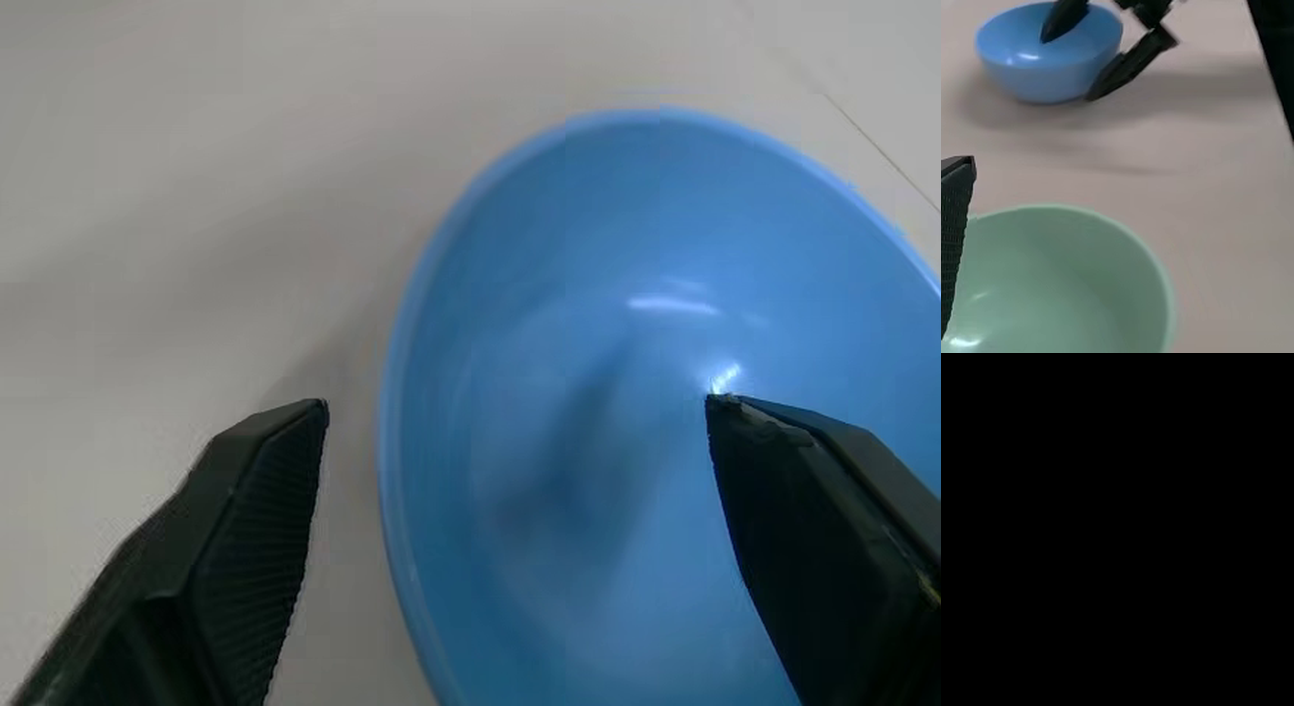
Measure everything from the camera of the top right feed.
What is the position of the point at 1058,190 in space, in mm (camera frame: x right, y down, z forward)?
(-41, 9, 350)

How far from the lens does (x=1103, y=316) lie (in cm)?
25.6

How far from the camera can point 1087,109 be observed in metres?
0.42

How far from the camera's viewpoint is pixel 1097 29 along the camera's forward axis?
17.62 inches

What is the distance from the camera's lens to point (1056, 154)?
37.8 cm

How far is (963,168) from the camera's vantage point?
0.309 ft

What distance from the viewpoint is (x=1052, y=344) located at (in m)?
0.26

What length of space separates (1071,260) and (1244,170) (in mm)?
150

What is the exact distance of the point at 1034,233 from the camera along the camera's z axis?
0.27 metres

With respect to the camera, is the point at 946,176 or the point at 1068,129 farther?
the point at 1068,129

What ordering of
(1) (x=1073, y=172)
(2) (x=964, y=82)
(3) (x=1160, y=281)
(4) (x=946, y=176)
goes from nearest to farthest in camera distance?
(4) (x=946, y=176), (3) (x=1160, y=281), (1) (x=1073, y=172), (2) (x=964, y=82)

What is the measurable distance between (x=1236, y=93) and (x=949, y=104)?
0.25m

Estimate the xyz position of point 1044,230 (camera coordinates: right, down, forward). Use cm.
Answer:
(-3.8, 2.8, 26.5)

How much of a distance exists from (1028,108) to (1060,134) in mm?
49

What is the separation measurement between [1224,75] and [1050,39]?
16.1 centimetres

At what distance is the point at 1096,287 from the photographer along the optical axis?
10.20 inches

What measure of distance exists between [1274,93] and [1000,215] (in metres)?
0.26

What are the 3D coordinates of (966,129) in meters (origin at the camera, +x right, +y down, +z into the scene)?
(-0.123, -0.038, 0.409)

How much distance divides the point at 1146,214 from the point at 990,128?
0.515 ft

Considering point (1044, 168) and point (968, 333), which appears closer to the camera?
point (968, 333)

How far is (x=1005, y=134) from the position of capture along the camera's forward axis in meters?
0.40

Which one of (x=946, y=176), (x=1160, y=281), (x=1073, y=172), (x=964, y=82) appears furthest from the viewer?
(x=964, y=82)
